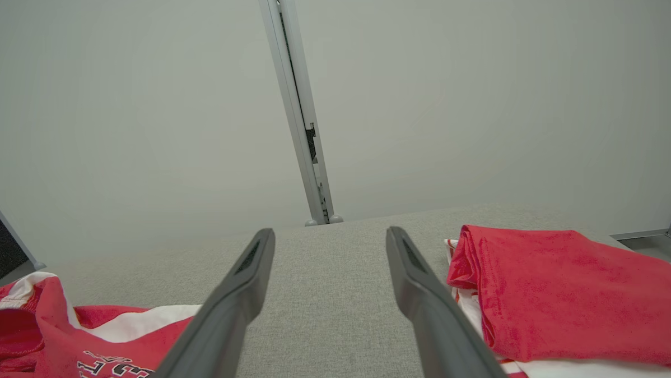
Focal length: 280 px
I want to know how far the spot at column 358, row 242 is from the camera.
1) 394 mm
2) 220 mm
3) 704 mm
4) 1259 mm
1)
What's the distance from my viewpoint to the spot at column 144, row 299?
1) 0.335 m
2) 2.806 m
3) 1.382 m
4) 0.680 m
1)
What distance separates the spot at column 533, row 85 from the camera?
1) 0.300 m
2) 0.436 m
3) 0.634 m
3)
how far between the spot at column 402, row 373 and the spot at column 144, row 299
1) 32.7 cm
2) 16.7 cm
1)
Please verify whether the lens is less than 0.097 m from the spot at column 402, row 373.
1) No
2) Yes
1)
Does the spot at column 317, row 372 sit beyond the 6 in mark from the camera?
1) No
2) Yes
2)
